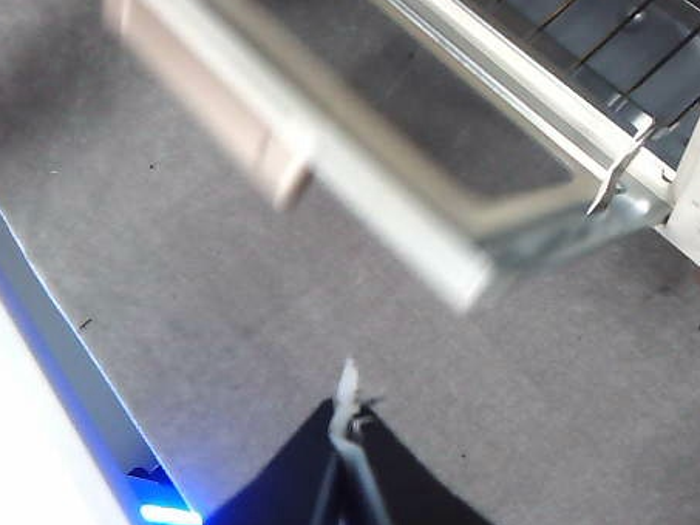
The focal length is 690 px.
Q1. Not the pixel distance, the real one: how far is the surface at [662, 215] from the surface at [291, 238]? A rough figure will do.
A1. 19 cm

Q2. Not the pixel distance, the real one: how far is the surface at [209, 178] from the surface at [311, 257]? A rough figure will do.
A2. 9 cm

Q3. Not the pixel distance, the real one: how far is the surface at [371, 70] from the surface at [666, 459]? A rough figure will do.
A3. 26 cm

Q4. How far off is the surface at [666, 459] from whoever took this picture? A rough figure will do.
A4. 32 cm

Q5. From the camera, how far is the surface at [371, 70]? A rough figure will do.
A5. 42 cm

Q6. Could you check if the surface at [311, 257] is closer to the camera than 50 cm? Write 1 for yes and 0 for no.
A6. 1

